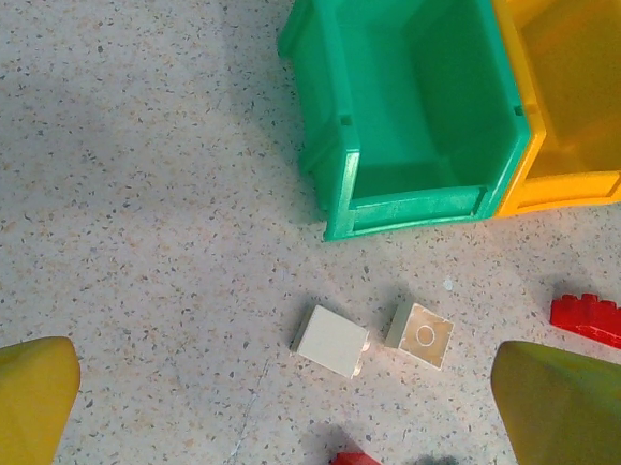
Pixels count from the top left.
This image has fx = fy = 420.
- Where, right or left, would the orange-yellow bin @ <555, 1> be in a top-bottom flipped copy of the picture?
= right
- Explaining to a person looking back at the camera: is the red lego @ <591, 317> on their left or right relative to the one-stud cream lego @ <328, 339>?
= left
- Does moving the orange-yellow bin @ <555, 1> to the image centre require increasing its x-coordinate?
= no
- Packing a shelf left to right in the order shown in the photo, does the red lego @ <591, 317> go in before or after the one-stud cream lego @ <328, 339>?
= after
